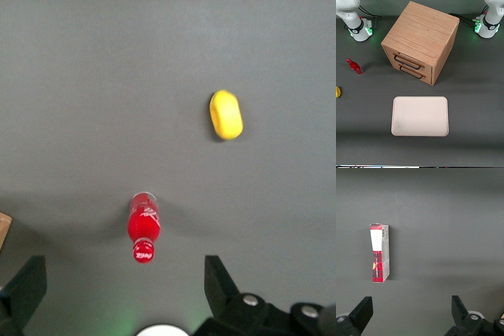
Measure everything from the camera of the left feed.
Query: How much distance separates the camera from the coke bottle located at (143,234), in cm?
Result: About 39.6 cm.
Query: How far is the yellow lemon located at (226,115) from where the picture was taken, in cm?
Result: About 44.7 cm.
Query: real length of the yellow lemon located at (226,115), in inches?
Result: About 3.4 in.
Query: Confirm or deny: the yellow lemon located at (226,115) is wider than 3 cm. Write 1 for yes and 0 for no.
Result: 1
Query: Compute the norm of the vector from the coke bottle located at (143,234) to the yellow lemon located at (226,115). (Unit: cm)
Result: About 23.7 cm.
